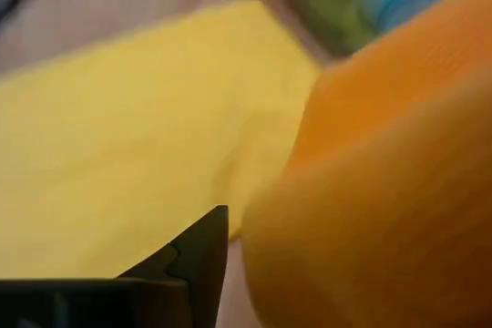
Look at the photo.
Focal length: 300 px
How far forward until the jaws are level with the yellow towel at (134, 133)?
11.5 cm
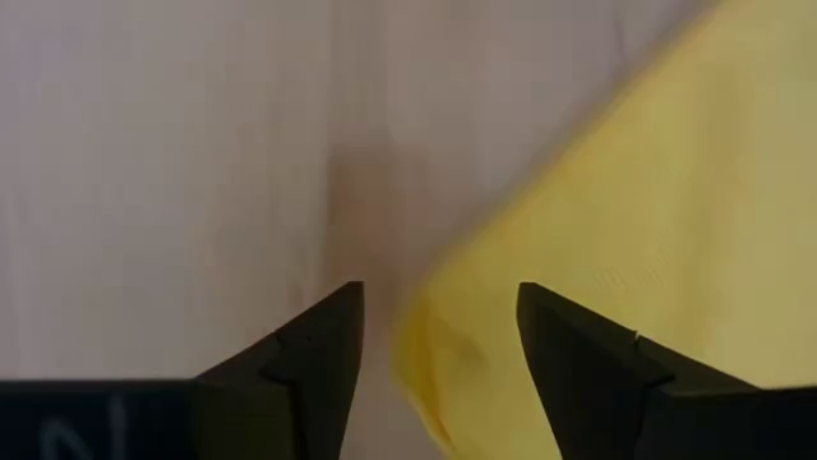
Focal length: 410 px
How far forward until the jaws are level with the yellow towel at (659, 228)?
2.9 cm
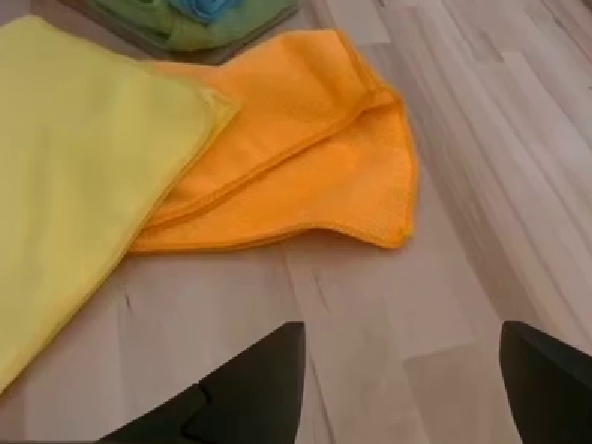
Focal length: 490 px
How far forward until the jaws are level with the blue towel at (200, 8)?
27.5 cm
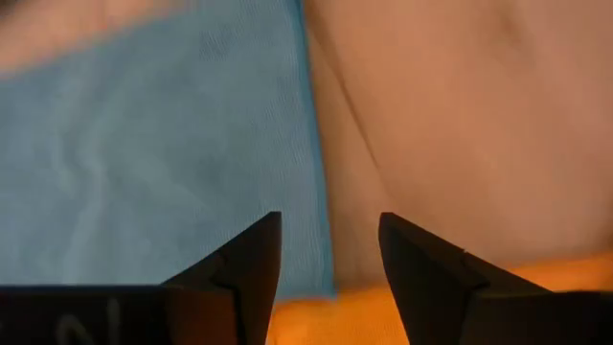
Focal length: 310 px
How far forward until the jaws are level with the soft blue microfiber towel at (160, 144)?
10.2 cm
